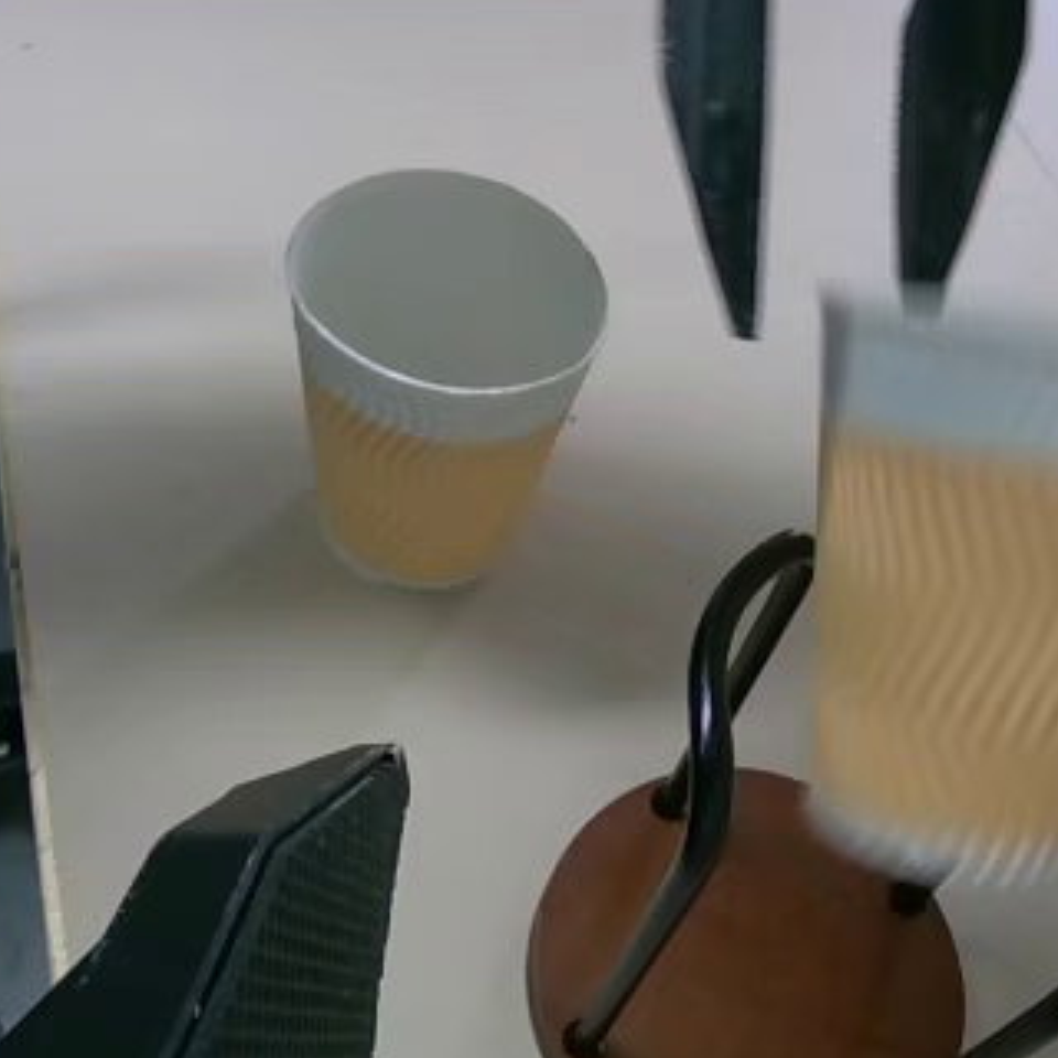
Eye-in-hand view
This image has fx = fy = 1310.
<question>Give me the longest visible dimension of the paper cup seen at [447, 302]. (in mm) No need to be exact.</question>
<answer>103 millimeters</answer>
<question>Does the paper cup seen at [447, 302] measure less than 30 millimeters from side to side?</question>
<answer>No</answer>
